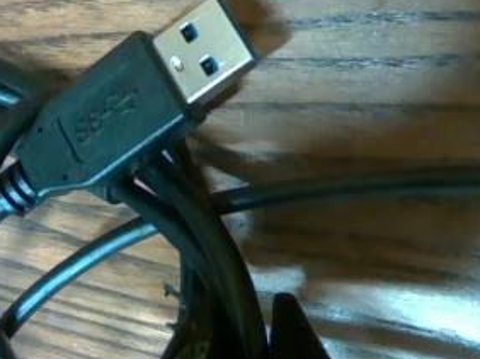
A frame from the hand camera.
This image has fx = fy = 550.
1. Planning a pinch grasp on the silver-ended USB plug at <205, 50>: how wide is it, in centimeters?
around 1.3cm
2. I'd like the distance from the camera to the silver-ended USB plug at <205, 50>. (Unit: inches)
around 3.3in
